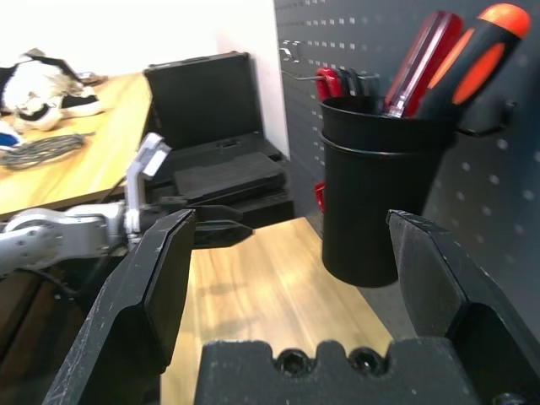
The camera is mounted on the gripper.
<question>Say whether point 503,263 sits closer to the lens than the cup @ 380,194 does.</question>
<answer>Nope</answer>
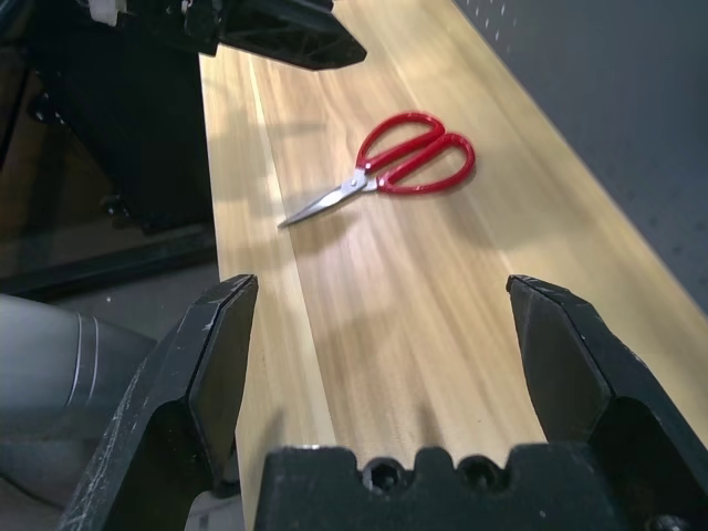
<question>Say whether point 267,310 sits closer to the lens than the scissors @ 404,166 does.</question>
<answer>Yep</answer>
